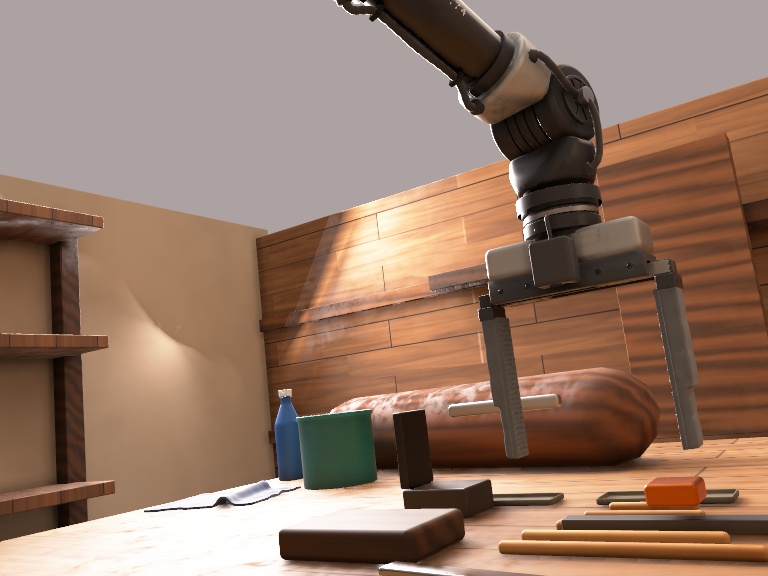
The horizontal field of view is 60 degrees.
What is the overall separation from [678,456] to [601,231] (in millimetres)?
898

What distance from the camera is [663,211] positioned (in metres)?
1.75

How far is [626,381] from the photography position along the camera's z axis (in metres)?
1.20

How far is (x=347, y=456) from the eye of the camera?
4.502ft

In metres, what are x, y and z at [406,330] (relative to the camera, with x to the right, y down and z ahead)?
(0.080, 0.150, 2.363)

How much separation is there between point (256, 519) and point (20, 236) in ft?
4.32

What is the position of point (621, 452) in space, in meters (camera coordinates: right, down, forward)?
(0.413, 0.286, 1.162)

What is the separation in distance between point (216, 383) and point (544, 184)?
2.14 meters

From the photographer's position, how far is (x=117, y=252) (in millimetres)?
2250

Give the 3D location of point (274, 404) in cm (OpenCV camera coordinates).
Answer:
(-44.1, 46.9, 268.8)

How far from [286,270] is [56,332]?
37.16 inches

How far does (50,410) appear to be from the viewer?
6.433 feet

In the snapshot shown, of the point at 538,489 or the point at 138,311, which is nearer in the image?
the point at 538,489

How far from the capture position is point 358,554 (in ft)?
2.26

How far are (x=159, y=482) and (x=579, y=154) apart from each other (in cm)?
205.1

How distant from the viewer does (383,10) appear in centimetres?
48.7

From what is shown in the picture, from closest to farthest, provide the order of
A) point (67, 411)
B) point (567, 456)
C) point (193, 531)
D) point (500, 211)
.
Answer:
point (193, 531)
point (567, 456)
point (67, 411)
point (500, 211)

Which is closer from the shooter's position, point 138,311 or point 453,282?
point 453,282

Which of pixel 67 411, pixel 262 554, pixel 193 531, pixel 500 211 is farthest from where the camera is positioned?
pixel 500 211

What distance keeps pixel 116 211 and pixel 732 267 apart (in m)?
1.89

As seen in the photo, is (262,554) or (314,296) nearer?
(262,554)

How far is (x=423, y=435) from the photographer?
0.98 m

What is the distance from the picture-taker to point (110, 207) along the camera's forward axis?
7.415 ft
